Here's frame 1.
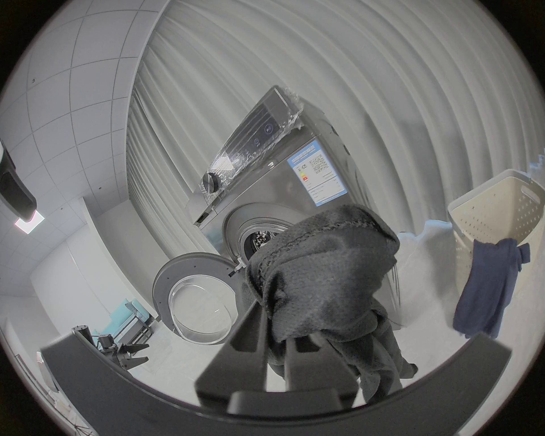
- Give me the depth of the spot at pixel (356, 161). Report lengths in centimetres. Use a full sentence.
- Measured from the camera, the spot at pixel (356, 161) is 67.2 cm away.
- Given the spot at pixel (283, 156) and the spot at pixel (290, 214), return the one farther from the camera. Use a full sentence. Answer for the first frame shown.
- Checking the spot at pixel (283, 156) against the spot at pixel (290, 214), the farther from the camera turns out to be the spot at pixel (290, 214).
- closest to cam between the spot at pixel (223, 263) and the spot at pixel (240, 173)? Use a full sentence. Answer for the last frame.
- Comparing the spot at pixel (223, 263) with the spot at pixel (240, 173), the nearer to the camera is the spot at pixel (240, 173).
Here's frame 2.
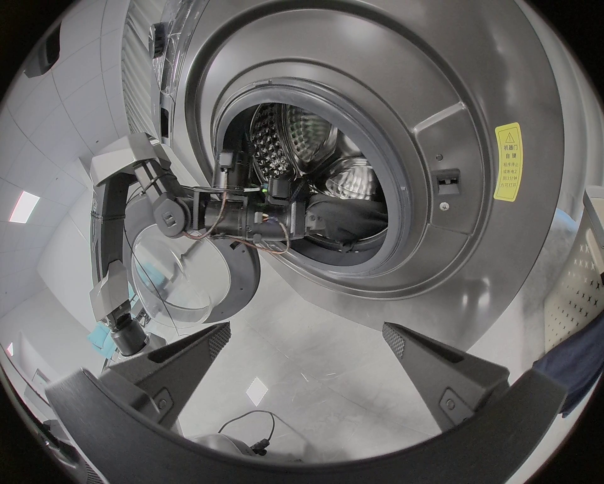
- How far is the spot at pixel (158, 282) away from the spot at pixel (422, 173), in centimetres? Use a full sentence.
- Between the spot at pixel (158, 282) and the spot at pixel (422, 173), the distance is 59.4 cm.
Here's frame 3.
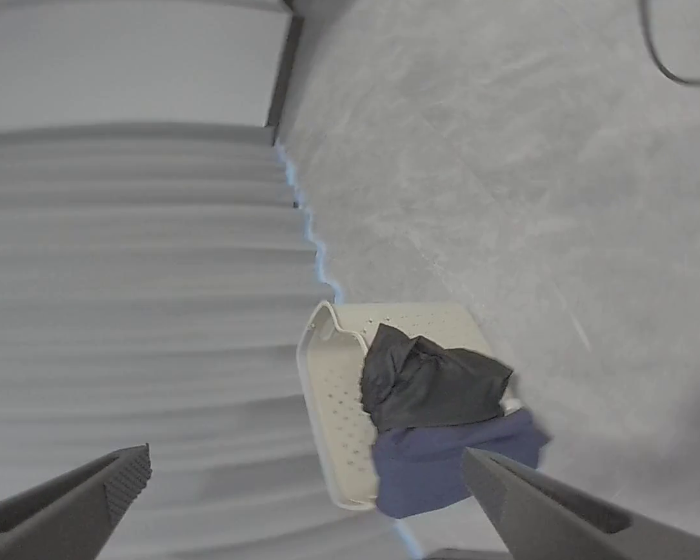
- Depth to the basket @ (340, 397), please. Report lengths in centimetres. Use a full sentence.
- In camera coordinates, the basket @ (340, 397) has a depth of 76.1 cm.
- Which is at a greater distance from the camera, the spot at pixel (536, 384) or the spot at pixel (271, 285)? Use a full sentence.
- From the camera's viewpoint, the farther of the spot at pixel (536, 384) and the spot at pixel (271, 285) is the spot at pixel (271, 285).
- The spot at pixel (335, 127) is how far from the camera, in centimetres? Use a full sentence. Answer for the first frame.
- The z-distance from the camera to the spot at pixel (335, 127) is 62.5 cm.
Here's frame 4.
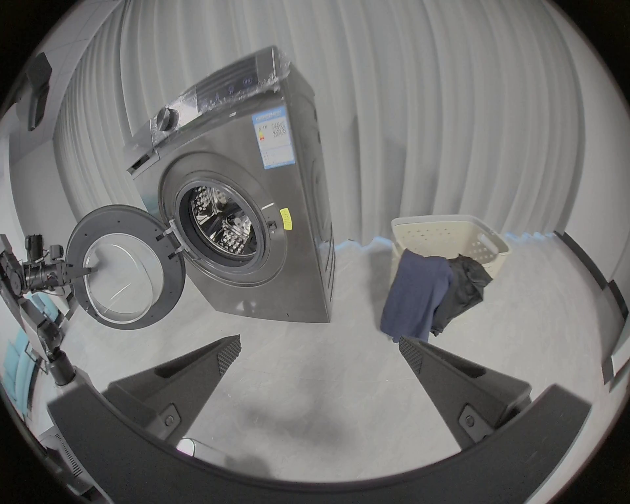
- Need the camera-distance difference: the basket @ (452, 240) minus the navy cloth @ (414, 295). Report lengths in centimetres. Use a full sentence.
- The depth offset of the basket @ (452, 240) relative to the navy cloth @ (414, 295) is 18.6 cm.
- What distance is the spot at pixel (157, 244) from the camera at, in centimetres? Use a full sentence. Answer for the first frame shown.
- The z-distance from the camera to the spot at pixel (157, 244) is 325.7 cm.
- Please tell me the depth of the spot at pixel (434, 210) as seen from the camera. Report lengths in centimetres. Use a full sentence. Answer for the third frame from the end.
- In camera coordinates, the spot at pixel (434, 210) has a depth of 11.8 cm.
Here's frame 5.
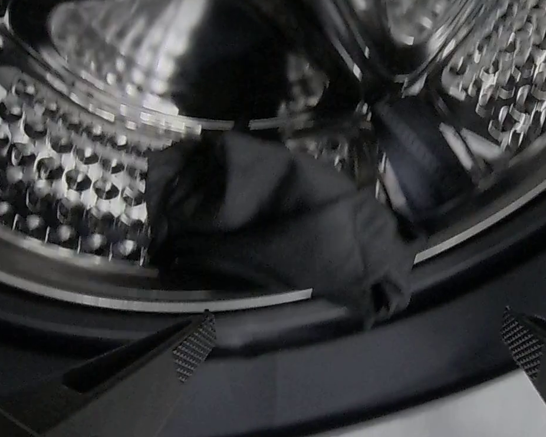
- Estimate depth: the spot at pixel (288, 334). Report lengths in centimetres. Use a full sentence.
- From where the picture was taken, the spot at pixel (288, 334) is about 16.9 cm away.
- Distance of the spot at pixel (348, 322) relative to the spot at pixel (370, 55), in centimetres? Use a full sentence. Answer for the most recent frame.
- The distance separating the spot at pixel (370, 55) and the spot at pixel (348, 322) is roughly 26.0 cm.
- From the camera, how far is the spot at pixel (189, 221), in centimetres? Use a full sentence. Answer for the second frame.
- The spot at pixel (189, 221) has a depth from the camera of 19.7 cm.
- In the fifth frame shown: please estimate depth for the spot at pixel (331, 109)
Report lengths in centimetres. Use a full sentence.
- Along the camera's viewing axis, the spot at pixel (331, 109) is 33.5 cm out.
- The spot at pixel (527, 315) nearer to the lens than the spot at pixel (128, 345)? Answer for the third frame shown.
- yes
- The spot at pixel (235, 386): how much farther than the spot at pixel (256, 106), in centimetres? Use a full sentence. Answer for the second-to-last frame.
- From the viewpoint, the spot at pixel (235, 386) is farther than the spot at pixel (256, 106) by approximately 24.8 cm.
